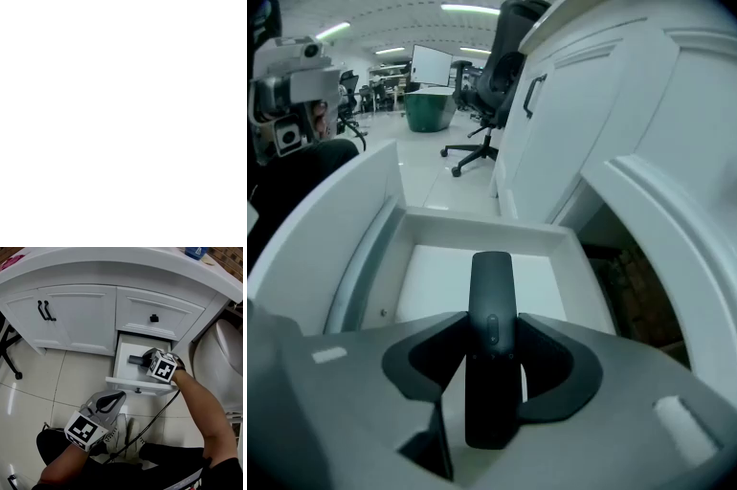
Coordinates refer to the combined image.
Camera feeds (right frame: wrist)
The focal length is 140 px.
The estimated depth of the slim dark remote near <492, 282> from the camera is 4 in.
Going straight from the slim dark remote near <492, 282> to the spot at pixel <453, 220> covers 4 in.
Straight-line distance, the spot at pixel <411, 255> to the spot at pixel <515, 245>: 6 in.
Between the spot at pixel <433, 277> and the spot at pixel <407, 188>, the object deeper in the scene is the spot at pixel <407, 188>.
